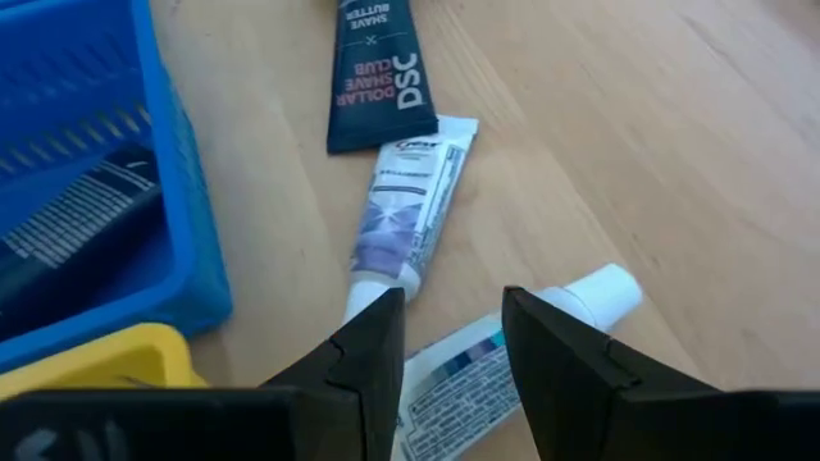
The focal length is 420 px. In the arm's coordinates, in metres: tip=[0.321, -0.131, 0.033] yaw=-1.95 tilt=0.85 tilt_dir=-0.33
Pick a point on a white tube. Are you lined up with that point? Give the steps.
White tube: pixel (461, 377)
Spot straight below the gripper: (448, 333)
Offset right in the picture ≈ 0.002 m
Offset up in the picture ≈ -0.016 m
Picture right, in the arm's axes = (cos(yaw), sin(yaw)) = (cos(-1.95), sin(-1.95)) = (-0.370, -0.929)
Picture up, in the arm's axes = (-sin(yaw), cos(yaw)) = (0.929, -0.370)
Move = offset right · picture right + offset up · picture up = 0.002 · (-0.370, -0.929) + (-0.016) · (0.929, -0.370) = (-0.016, 0.004) m
Goal = tip + move = (0.321, -0.131) + (-0.016, 0.004) = (0.305, -0.127) m
Length of the move = √((-0.016)² + 0.004²) = 0.016 m
Lined up (within 0.02 m)? 0.016 < 0.02, so yes
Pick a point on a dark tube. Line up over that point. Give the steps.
Dark tube: pixel (373, 64)
Spot straight below the gripper: (448, 333)
Offset right in the picture ≈ -0.027 m
Offset up in the picture ≈ 0.106 m
Picture right, in the arm's axes = (cos(yaw), sin(yaw)) = (cos(-1.95), sin(-1.95)) = (-0.370, -0.929)
Picture up, in the arm's axes = (-sin(yaw), cos(yaw)) = (0.929, -0.370)
Move = offset right · picture right + offset up · picture up = -0.027 · (-0.370, -0.929) + 0.106 · (0.929, -0.370) = (0.108, -0.014) m
Goal = tip + move = (0.321, -0.131) + (0.108, -0.014) = (0.429, -0.145) m
Length of the move = √(0.108² + (-0.014)²) = 0.109 m
Lined up before the move (within 0.02 m)? 0.109 ≥ 0.02, so no
